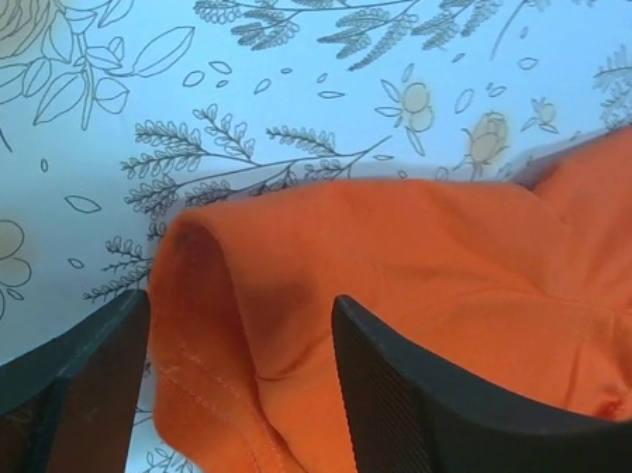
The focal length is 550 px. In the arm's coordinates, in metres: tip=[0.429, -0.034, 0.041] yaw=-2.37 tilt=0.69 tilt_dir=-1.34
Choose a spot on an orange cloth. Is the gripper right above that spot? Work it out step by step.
Orange cloth: at (559, 287)
Going straight down, the gripper lands at: (231, 300)
Gap right in the picture ≈ 0.148 m
Gap up in the picture ≈ -0.024 m (measured parallel to the ground, though from here the point appears above the landing spot)
Picture right, in the arm's axes = (cos(yaw), sin(yaw)) = (cos(-2.37), sin(-2.37)) = (-0.717, -0.697)
Picture up, in the arm's axes = (-sin(yaw), cos(yaw)) = (0.697, -0.717)
Move = gap right × picture right + gap up × picture up = 0.148 × (-0.717, -0.697) + (-0.024) × (0.697, -0.717) = (-0.123, -0.086) m
Goal = tip + move = (0.429, -0.034) + (-0.123, -0.086) = (0.306, -0.120) m
Distance to move = √((-0.123)² + (-0.086)²) = 0.150 m
Lined up (within 0.02 m)? 0.150 ≥ 0.02, so no
